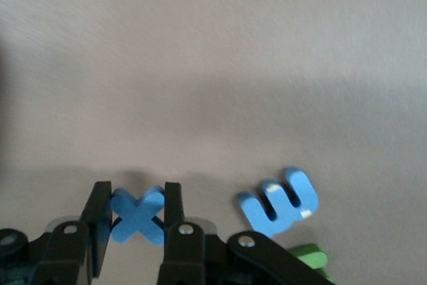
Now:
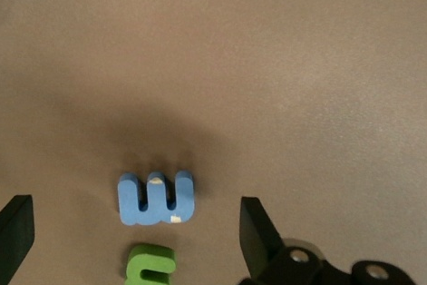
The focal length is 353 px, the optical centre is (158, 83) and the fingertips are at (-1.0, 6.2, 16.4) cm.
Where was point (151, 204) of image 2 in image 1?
[278, 210]
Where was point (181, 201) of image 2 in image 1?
[303, 194]
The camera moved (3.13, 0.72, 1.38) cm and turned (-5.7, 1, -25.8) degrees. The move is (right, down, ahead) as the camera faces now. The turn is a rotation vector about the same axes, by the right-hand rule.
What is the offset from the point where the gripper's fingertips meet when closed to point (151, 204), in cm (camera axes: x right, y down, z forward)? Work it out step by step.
Same point in image 1: (278, 210)
Lens distortion: small
Corrected for the turn = (278, 210) rotated by (5.7, -1, 25.8) degrees = (210, 208)
Shift in x = 210 − 151 = 59 px
Pixels from centre = 210 − 158 = 52 px
Depth = (focal length × move right − pixels from centre × move ahead) ÷ shift = (353 × 3.13 − 52 × 1.38) ÷ 59 = (1104.89 − 71.76) ÷ 59 = 1033.13 ÷ 59 = 17.5 cm
Right of the camera = (x − centre x) × depth ÷ focal length = (151 − 158) × 17.5 ÷ 353 = -0.3 cm
Down from the camera = (y − centre y) × depth ÷ focal length = (204 − 83) × 17.5 ÷ 353 = 6.0 cm
Offset = (right, down, depth) − fingertips = (-0.3, 6.0, 17.5) − (-1.0, 6.2, 16.4) = (0.7, -0.2, 1.1) cm
Between the fingers? maybe
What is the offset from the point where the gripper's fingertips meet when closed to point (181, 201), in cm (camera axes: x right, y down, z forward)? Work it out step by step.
Same point in image 1: (303, 194)
Lens distortion: small
Corrected for the turn = (303, 194) rotated by (5.7, -1, 25.8) degrees = (239, 205)
Shift in x = 239 − 181 = 58 px
Pixels from centre = 239 − 158 = 81 px
Depth = (focal length × move right − pixels from centre × move ahead) ÷ shift = (353 × 3.13 − 81 × 1.38) ÷ 58 = (1104.89 − 111.78) ÷ 58 = 993.11 ÷ 58 = 17.1 cm
Right of the camera = (x − centre x) × depth ÷ focal length = (181 − 158) × 17.1 ÷ 353 = 1.1 cm
Down from the camera = (y − centre y) × depth ÷ focal length = (201 − 83) × 17.1 ÷ 353 = 5.7 cm
Offset = (right, down, depth) − fingertips = (1.1, 5.7, 17.1) − (-1.0, 6.2, 16.4) = (2.1, -0.5, 0.7) cm
Between the fingers? maybe
